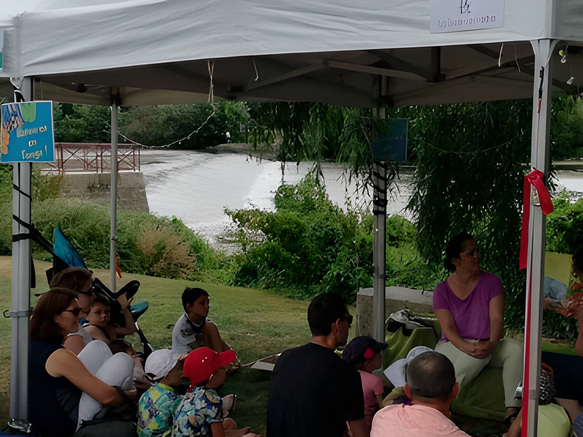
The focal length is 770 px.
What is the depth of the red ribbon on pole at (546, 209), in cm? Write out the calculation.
Edges: (530, 172), (525, 268)
Actual size ≈ 32.2 cm
Apparent size = √((530 - 525)² + (268 - 172)²) = 96 px
Depth = focal length · actual size / apparent size = 770 · 32.2 / 96 = 258.3 cm
